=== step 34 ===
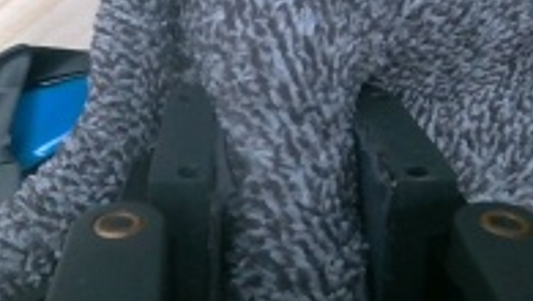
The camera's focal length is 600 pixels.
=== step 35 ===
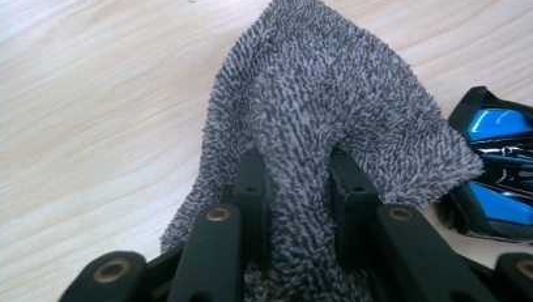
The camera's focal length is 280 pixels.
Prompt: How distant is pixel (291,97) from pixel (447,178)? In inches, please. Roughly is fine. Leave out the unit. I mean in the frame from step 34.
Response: 1

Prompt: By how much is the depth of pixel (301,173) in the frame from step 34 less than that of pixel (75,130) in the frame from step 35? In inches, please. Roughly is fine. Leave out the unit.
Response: 4

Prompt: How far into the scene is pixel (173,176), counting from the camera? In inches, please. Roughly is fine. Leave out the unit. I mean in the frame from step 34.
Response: 3

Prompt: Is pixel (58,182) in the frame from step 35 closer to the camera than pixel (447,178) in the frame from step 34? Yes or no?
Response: No.

